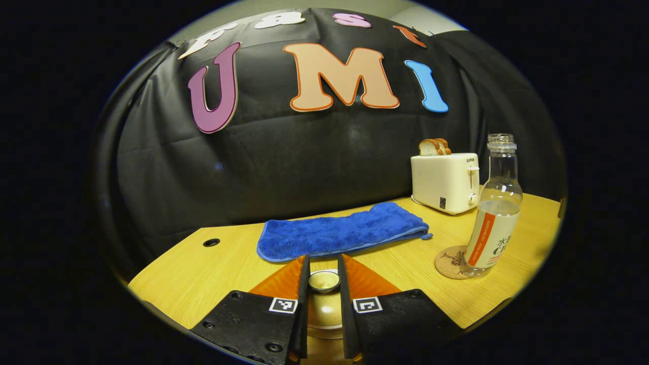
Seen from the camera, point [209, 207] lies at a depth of forty-five centimetres.
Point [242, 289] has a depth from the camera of seventeen centimetres.
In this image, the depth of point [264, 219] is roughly fifty centimetres.
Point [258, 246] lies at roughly twenty-eight centimetres from the camera.
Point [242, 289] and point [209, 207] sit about thirty-nine centimetres from each other.
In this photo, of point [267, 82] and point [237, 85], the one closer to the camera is point [237, 85].
